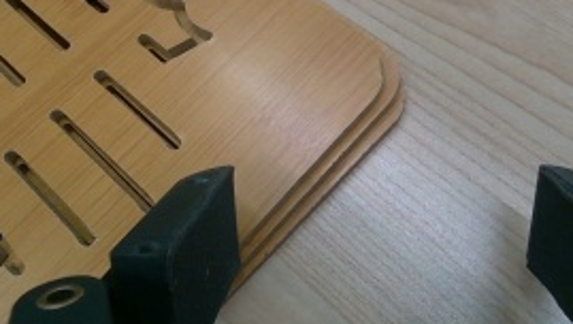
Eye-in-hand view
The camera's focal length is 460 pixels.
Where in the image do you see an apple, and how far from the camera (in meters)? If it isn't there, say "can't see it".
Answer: can't see it
Depth estimate for the spot at pixel (50, 148), please. Answer in meters.
Answer: 0.130 m, roughly.
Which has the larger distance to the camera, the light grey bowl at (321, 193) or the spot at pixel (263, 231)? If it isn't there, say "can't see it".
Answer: can't see it
board visible?
Answer: Yep
Depth of the spot at pixel (190, 241) from the viewer (meters)?
Answer: It's about 0.071 m away.
